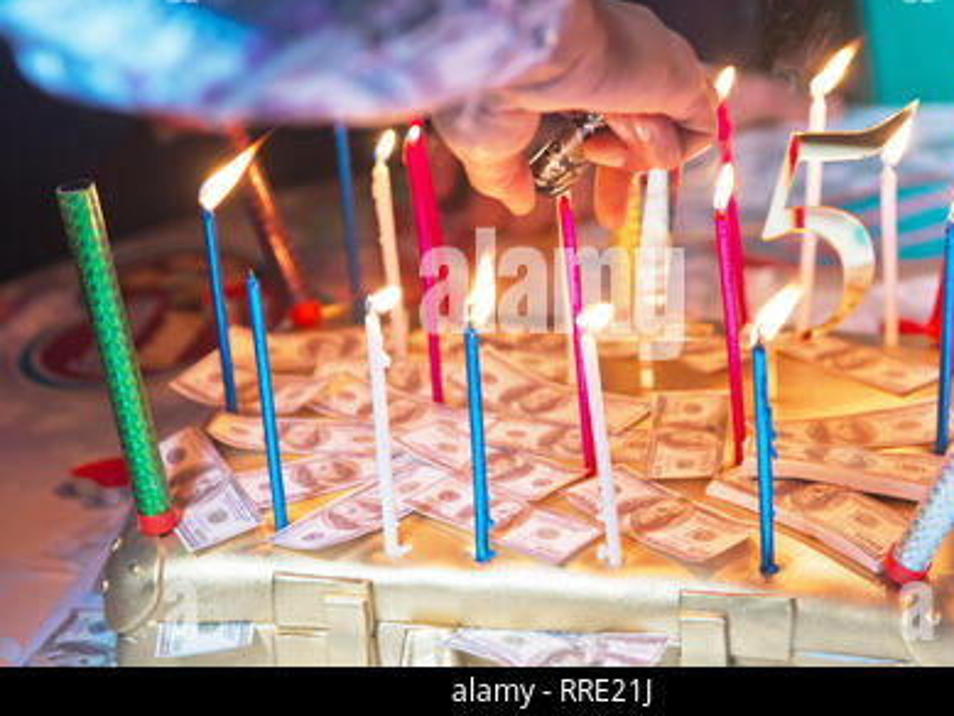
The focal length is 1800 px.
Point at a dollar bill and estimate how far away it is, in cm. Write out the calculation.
Position in the image: (560, 648)
Endpoints: (447, 643), (663, 651)
Size in the image = sqrt((663 - 447)^2 + (651 - 643)^2) = 216 px
Actual size: about 6.4 cm
Distance from the camera = focal length * actual size / size in the image = 1800 * 6.4 / 216 = 53.3 cm
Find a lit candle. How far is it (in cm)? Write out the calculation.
Position in the image: (477, 400)
Endpoints: (479, 261), (481, 562)
Size in the image = sqrt((481 - 479)^2 + (562 - 261)^2) = 301 px
Actual size: about 9.0 cm
Distance from the camera = focal length * actual size / size in the image = 1800 * 9.0 / 301 = 53.8 cm
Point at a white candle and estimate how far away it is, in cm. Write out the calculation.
Position in the image: (381, 413)
Endpoints: (376, 295), (391, 557)
Size in the image = sqrt((391 - 376)^2 + (557 - 295)^2) = 262 px
Actual size: about 8.1 cm
Distance from the camera = focal length * actual size / size in the image = 1800 * 8.1 / 262 = 55.6 cm
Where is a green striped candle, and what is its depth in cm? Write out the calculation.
Position in the image: (118, 356)
Endpoints: (74, 182), (163, 533)
Size in the image = sqrt((163 - 74)^2 + (533 - 182)^2) = 362 px
Actual size: about 11.2 cm
Distance from the camera = focal length * actual size / size in the image = 1800 * 11.2 / 362 = 55.7 cm
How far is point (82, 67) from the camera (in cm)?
40.0
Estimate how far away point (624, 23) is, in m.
0.500
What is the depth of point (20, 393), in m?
0.758
